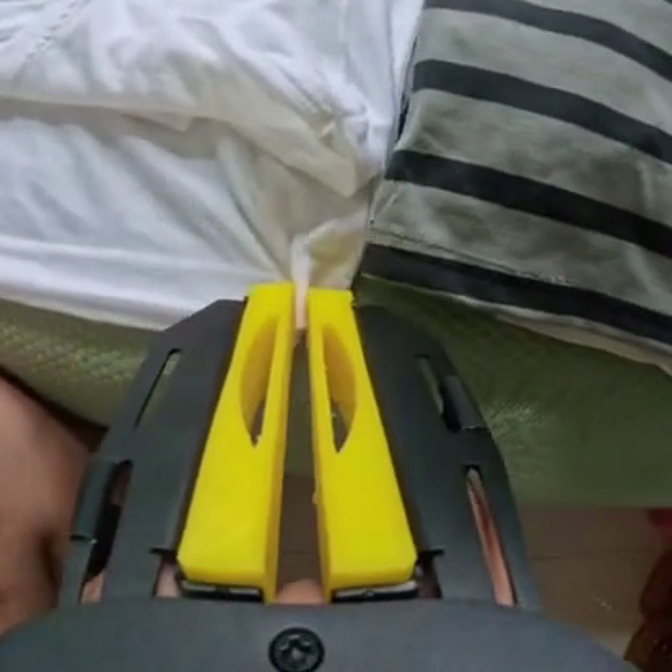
Looking through the camera, the point at x=545, y=440 is about 24 cm away.
Measured from the camera, the point at x=562, y=488 is 27 cm away.
Looking at the point at x=21, y=204 and the point at x=48, y=635, the camera sits closer to the point at x=48, y=635.
In the real scene, the point at x=545, y=440 and the point at x=562, y=488 are separated by 5 cm, point to point.
The point at x=12, y=142 has a depth from the camera of 20 cm.
The estimated depth of the point at x=223, y=277 from the camera is 20 cm.
